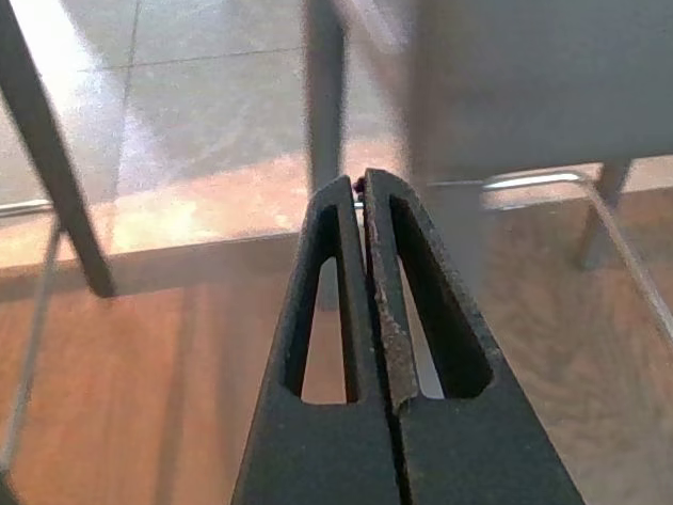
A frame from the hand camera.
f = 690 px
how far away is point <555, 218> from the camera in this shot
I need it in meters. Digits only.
1.077
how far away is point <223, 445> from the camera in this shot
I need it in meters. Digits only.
0.821
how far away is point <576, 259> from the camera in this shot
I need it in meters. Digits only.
1.019
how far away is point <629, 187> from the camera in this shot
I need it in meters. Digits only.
1.122
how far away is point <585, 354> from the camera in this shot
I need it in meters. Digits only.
0.906
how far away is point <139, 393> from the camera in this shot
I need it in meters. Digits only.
0.868
